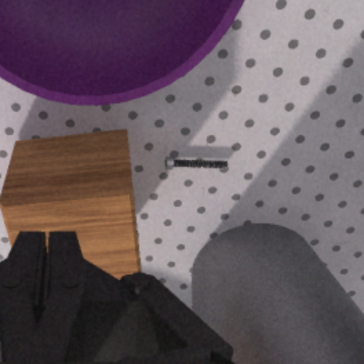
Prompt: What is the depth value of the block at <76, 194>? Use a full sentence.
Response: The block at <76, 194> sits 14.6 cm from the camera.

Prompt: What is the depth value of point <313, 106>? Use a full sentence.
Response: Point <313, 106> sits 18.5 cm from the camera.

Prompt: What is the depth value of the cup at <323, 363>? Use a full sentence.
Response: The cup at <323, 363> sits 14.6 cm from the camera.

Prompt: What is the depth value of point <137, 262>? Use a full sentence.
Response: Point <137, 262> sits 16.2 cm from the camera.

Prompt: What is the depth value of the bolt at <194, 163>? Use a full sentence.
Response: The bolt at <194, 163> sits 18.8 cm from the camera.

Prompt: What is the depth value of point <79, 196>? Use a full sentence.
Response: Point <79, 196> sits 14.6 cm from the camera.

